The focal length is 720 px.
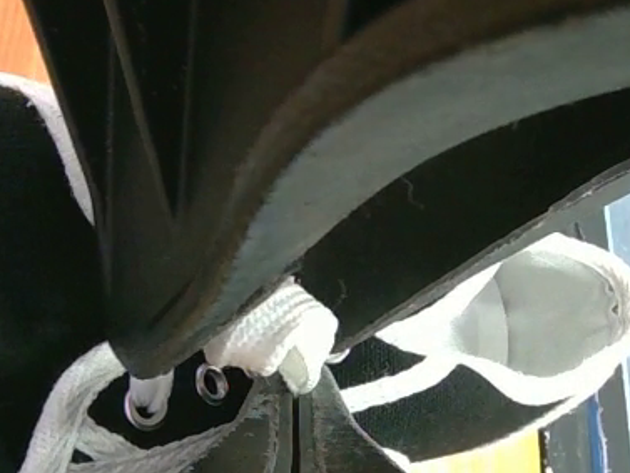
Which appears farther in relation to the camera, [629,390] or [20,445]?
[629,390]

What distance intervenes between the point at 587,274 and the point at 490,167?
0.429 feet

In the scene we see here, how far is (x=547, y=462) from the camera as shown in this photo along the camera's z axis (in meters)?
0.35

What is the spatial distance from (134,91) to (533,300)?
18.7 cm

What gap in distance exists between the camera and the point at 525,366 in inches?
9.46

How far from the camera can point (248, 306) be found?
9.8cm

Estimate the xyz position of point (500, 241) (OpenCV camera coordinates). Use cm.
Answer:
(2.7, 0.1, 10.4)

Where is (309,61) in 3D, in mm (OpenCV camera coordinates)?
(0, -16, 66)

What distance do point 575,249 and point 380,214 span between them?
11.7 cm

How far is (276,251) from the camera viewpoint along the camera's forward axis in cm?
8.1

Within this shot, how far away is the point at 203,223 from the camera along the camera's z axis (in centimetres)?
8.5

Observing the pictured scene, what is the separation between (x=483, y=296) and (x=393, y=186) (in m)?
0.14

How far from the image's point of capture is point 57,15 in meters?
0.09

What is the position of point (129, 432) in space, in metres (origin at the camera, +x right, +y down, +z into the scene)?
(-0.032, 0.034, 0.123)

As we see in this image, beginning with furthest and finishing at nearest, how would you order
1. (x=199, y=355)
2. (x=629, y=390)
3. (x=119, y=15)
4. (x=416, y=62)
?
(x=629, y=390), (x=199, y=355), (x=119, y=15), (x=416, y=62)

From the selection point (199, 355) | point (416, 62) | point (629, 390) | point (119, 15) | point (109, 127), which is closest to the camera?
point (416, 62)

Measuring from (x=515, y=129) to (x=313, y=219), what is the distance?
3.9 cm

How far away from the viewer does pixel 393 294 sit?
0.396 feet

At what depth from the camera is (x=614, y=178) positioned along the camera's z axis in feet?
0.30

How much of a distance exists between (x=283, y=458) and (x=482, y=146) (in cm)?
5.1

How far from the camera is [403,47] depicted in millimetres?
46

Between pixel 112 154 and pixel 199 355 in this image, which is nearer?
pixel 112 154

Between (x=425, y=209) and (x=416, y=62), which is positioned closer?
(x=416, y=62)
